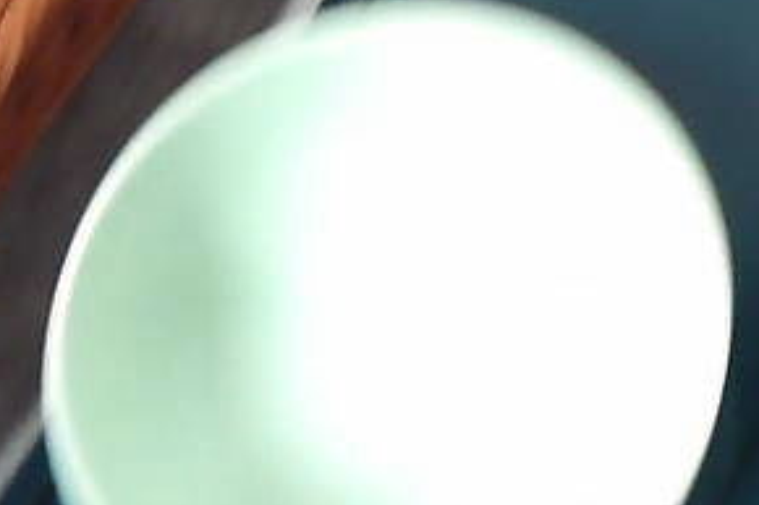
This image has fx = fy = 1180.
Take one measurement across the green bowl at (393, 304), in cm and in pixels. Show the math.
True size ≈ 13.2 cm
Opposite edges: (46, 362), (728, 326)
Size in pixels = √((728 - 46)² + (362 - 326)²) = 683 px
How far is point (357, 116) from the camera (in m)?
0.250
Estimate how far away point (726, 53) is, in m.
0.285
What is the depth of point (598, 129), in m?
0.227
